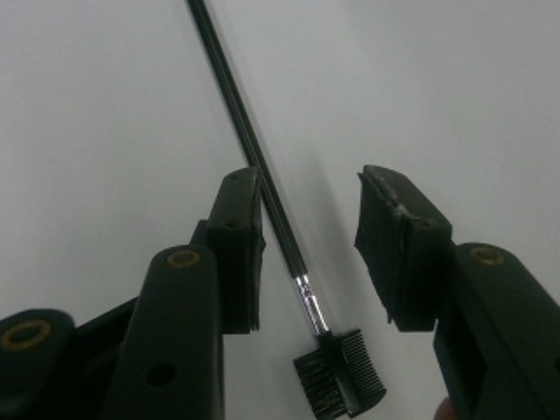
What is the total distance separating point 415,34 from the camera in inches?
5.47

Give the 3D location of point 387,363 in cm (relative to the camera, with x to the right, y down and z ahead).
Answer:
(3.7, 5.3, 13.0)

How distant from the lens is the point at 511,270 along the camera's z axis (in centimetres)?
6.8

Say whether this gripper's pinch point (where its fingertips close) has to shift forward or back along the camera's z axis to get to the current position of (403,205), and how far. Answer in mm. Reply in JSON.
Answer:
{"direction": "back", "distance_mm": 33}

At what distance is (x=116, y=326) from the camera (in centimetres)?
6.9

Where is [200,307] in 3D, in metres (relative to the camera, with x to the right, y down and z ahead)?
(-0.013, 0.016, 0.062)

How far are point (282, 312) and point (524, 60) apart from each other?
0.418ft

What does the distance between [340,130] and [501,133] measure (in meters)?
0.06

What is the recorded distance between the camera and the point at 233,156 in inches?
5.34

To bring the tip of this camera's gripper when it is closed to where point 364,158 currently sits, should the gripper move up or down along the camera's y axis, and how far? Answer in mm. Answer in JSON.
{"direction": "up", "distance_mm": 25}

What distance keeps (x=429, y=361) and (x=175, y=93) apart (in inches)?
5.11

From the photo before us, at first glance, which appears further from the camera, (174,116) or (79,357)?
(174,116)

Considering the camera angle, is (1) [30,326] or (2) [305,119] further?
(2) [305,119]

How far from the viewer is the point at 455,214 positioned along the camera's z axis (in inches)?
5.28

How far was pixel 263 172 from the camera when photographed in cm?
13.5

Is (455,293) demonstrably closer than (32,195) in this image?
Yes

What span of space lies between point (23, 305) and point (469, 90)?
0.18 m

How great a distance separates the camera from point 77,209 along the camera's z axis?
0.14 metres

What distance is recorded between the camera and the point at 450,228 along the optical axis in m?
0.07

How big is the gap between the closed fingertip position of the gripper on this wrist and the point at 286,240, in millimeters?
22

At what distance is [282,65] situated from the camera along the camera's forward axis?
0.14 meters

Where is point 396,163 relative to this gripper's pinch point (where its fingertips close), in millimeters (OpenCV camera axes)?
(31, -23, 23)

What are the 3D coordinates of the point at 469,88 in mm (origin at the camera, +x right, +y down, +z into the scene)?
(69, -44, 137)

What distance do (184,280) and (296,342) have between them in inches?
2.93

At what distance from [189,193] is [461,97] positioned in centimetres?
10.4
